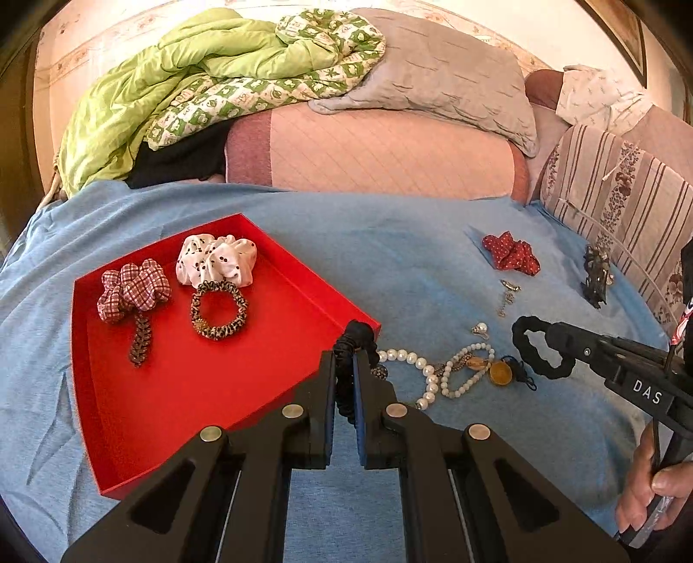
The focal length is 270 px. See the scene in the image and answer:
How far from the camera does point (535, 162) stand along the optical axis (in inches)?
23.33

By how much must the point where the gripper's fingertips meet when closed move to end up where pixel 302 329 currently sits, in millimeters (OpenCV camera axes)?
(-36, 1, 102)

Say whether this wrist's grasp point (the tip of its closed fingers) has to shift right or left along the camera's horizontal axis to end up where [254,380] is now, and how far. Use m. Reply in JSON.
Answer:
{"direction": "left", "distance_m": 0.069}

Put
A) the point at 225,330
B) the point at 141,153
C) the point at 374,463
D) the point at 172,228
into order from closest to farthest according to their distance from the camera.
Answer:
the point at 374,463 < the point at 225,330 < the point at 172,228 < the point at 141,153

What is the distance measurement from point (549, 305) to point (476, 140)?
0.472 meters

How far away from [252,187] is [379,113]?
0.314m

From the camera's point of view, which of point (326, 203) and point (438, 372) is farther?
point (326, 203)

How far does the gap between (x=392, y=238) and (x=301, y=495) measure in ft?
1.082

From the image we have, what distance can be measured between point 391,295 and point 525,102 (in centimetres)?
79.5

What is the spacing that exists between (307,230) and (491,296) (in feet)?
0.865

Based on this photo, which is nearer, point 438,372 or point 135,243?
point 438,372

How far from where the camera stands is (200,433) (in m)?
0.064

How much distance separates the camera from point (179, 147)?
17.09 inches

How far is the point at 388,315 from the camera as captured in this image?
260mm

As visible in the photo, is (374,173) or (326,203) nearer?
(326,203)

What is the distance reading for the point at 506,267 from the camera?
1.099ft

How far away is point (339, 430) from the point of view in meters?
0.168

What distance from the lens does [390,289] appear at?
289 mm

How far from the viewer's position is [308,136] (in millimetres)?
466

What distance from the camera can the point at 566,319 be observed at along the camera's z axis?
10.90 inches

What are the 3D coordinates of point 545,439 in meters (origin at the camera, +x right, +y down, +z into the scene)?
(0.175, 0.131, 0.155)

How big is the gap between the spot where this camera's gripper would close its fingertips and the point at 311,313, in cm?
12.1

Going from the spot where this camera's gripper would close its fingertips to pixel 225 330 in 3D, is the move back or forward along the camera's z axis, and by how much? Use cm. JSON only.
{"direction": "forward", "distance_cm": 7.6}

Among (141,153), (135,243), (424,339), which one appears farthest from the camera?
(141,153)

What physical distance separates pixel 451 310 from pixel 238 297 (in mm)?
220

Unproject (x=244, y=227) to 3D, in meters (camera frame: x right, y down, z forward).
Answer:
(-0.126, -0.079, 0.315)

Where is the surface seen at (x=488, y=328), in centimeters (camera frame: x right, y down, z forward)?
(15.5, 4.3, 25.6)
